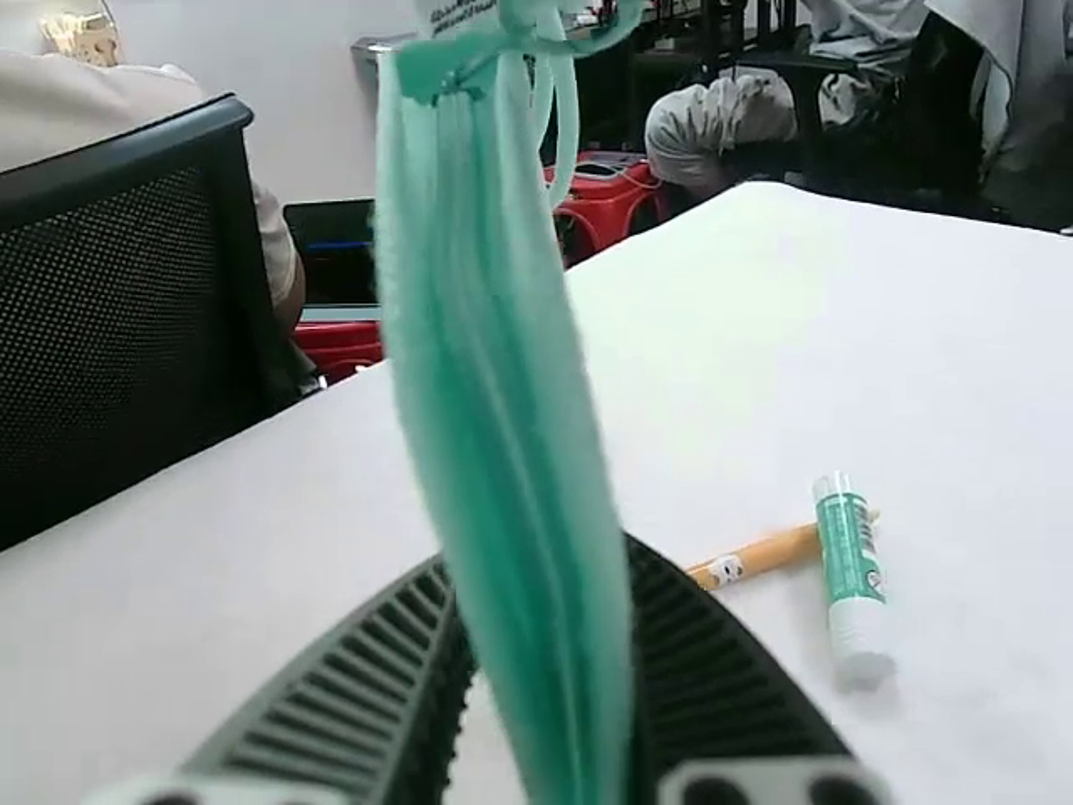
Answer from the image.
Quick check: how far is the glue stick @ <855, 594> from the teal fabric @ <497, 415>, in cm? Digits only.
21.9
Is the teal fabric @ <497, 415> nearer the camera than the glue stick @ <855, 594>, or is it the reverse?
teal fabric
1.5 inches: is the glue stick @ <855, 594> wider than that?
No.
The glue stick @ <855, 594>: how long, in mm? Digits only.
84
